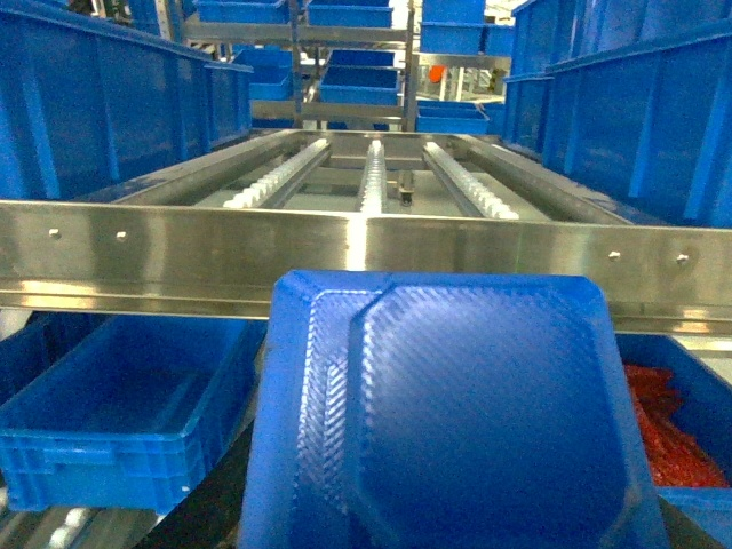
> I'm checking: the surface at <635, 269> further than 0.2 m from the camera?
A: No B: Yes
B
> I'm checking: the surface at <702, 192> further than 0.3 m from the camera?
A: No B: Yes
B
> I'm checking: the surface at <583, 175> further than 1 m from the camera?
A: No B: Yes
A
